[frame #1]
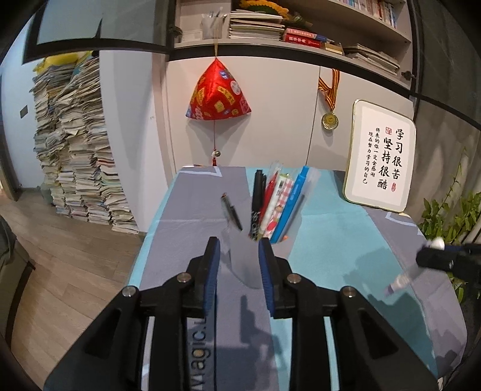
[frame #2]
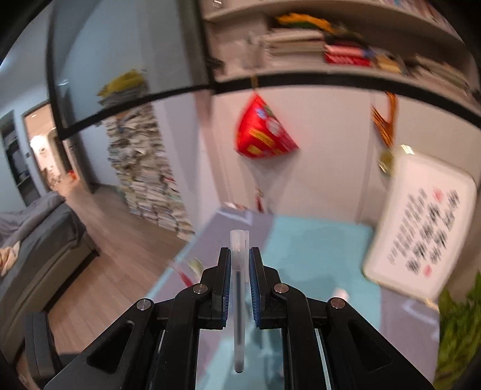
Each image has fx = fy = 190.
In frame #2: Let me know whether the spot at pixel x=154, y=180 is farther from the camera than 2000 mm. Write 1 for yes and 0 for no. 0
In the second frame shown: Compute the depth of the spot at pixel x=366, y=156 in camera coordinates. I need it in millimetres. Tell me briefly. Approximately 446 mm.
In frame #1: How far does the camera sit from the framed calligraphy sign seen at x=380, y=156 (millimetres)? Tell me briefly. Maybe 327 mm.
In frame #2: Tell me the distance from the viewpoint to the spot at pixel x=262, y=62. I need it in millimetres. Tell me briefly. Estimated at 477 mm.
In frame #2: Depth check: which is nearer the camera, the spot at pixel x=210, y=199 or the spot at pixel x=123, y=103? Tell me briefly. Going with the spot at pixel x=123, y=103.
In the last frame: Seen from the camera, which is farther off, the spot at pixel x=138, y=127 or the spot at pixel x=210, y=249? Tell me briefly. Looks like the spot at pixel x=138, y=127.
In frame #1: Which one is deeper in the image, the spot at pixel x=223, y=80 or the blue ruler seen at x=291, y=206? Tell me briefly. Probably the spot at pixel x=223, y=80.
